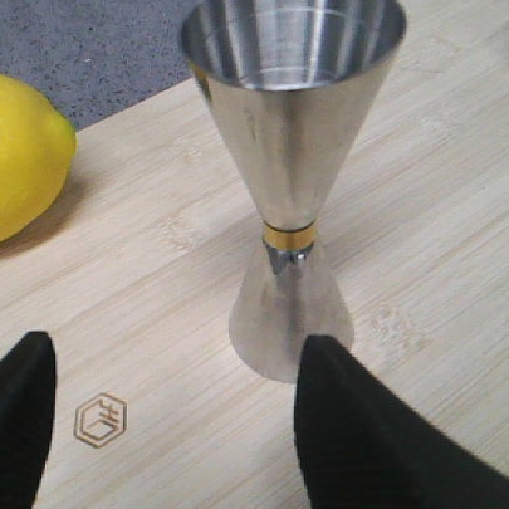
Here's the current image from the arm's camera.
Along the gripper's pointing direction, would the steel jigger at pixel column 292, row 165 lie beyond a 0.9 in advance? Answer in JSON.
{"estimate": true}
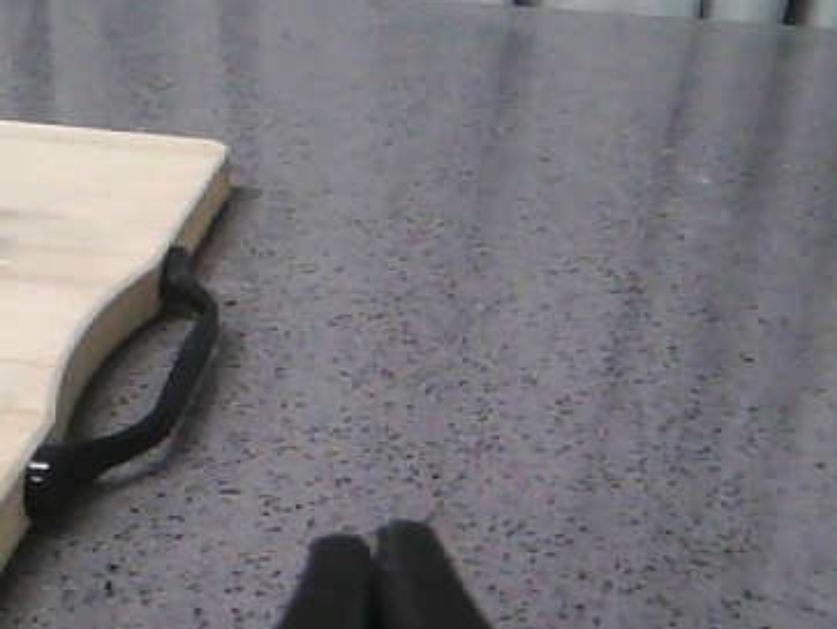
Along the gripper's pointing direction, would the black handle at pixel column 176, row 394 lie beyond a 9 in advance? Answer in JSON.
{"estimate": false}
